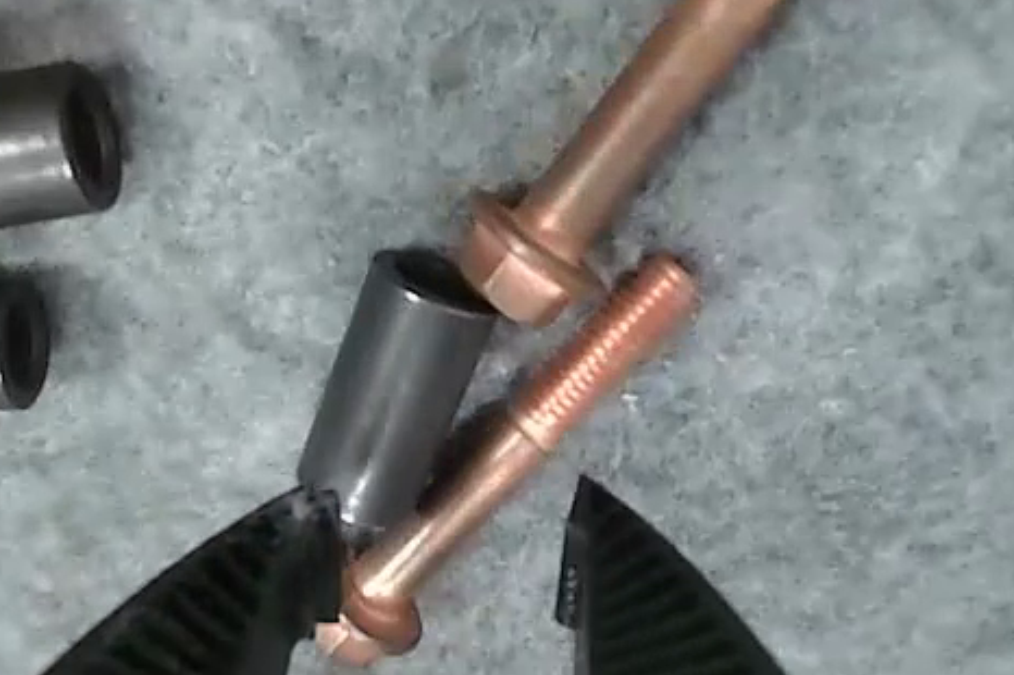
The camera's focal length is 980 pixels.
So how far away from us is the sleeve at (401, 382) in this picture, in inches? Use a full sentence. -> The depth of the sleeve at (401, 382) is 4.9 inches.
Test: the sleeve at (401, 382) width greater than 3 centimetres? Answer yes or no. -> no
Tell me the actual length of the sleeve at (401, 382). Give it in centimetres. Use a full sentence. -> The longest side of the sleeve at (401, 382) is approximately 4.0 centimetres.
